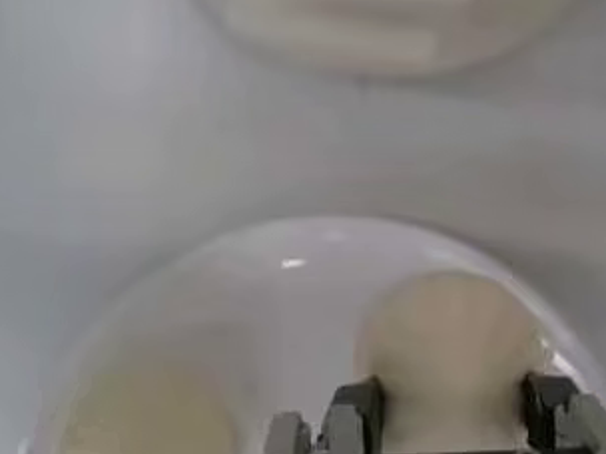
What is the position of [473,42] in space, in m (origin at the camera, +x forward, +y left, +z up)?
(0.368, -0.098, 0.106)

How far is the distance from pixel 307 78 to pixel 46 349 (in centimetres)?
20.2

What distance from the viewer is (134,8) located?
0.399 m

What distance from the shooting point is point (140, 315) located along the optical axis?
13.74 inches

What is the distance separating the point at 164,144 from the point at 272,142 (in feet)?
0.192

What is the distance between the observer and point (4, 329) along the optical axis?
0.370 metres

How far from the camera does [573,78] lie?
0.382m

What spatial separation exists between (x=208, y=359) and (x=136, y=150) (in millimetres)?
123

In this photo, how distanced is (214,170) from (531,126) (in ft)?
0.610

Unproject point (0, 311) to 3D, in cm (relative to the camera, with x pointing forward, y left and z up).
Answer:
(37.1, 15.4, -4.4)

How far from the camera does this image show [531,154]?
0.375 meters

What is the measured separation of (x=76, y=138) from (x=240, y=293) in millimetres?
127

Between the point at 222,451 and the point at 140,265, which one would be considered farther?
the point at 140,265

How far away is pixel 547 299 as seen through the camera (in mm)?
354

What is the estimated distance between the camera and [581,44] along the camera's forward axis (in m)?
0.386

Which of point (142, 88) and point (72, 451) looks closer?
point (72, 451)

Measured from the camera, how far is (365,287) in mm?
352

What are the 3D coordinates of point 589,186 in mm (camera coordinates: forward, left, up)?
(370, -170, 25)

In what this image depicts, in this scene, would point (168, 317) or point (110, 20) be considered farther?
point (110, 20)

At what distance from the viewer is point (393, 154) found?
0.379 meters
